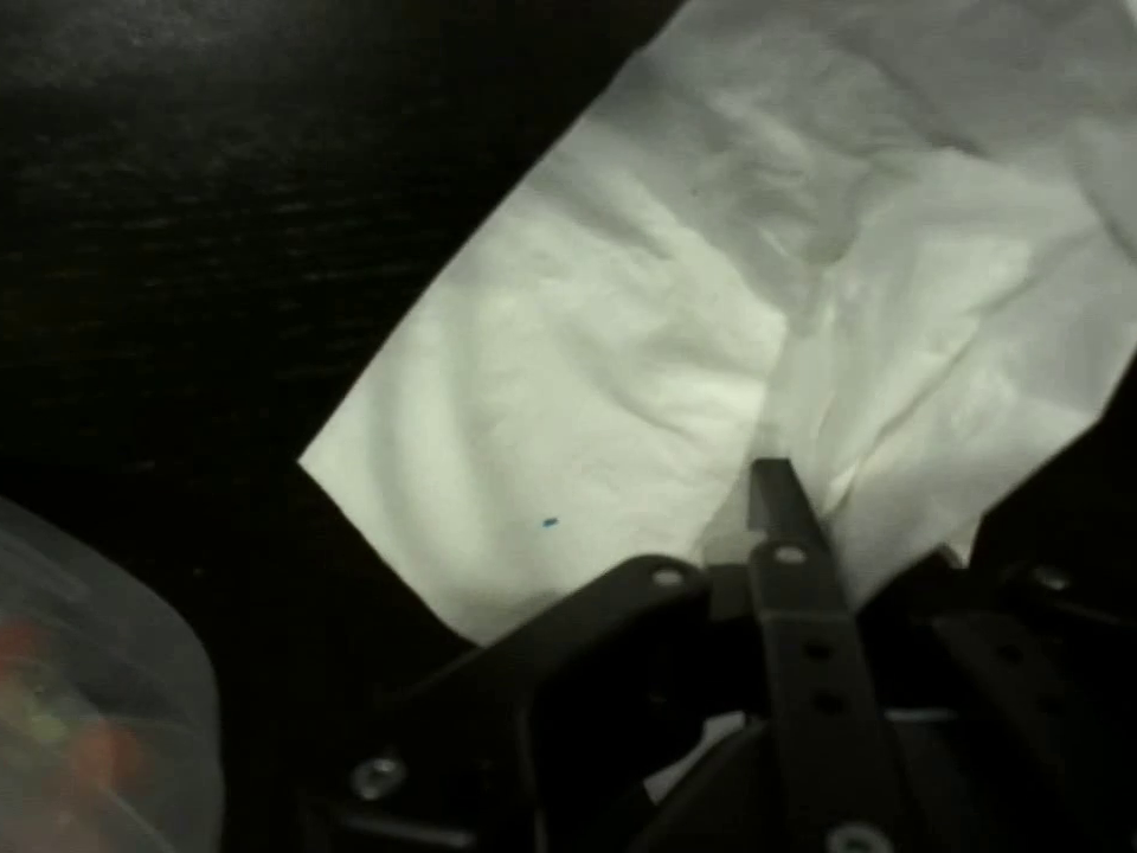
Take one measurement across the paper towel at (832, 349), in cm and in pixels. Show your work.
Physical size ≈ 9.5 cm
Opposite edges: (589, 108), (992, 508)
Size in pixels = √((992 − 589)² + (508 − 108)²) = 568 px
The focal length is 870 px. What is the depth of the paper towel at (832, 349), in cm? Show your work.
Distance = focal length × physical size ÷ size in pixels = 870 × 9.5 ÷ 568 = 14.6 cm
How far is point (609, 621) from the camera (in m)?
0.110
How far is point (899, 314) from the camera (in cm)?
14.2
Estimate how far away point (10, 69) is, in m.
0.148
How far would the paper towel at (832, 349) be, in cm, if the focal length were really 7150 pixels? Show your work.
Distance = focal length × physical size ÷ size in pixels = 7150 × 9.5 ÷ 568 = 119.6 cm
